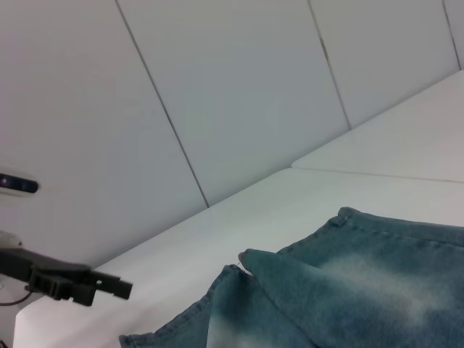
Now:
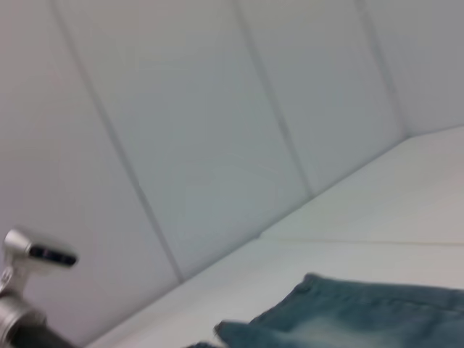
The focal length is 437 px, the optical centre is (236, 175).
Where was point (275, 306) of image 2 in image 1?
[305, 238]
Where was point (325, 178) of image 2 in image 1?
[366, 109]
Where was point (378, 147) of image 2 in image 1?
[429, 78]
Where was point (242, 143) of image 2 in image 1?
[280, 64]
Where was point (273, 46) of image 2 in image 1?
out of view
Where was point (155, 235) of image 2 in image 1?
[181, 158]
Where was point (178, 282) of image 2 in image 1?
[205, 206]
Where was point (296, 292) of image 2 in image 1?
[330, 225]
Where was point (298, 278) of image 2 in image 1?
[332, 212]
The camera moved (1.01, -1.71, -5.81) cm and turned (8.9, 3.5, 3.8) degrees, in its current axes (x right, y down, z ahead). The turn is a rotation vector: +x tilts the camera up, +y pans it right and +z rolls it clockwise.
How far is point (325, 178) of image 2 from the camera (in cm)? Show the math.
Same point in image 1: (366, 109)
Lens distortion: small
Corrected for the turn = (366, 109) rotated by (-8.9, -3.5, -3.8) degrees = (334, 171)
Shift in x = 334 - 325 = 9 px, too small to triangulate
Depth by eye ~ 113.9 cm
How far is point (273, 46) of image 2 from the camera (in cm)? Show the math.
Same point in image 1: out of view, so can't triangulate
Depth by eye ~ 106.5 cm
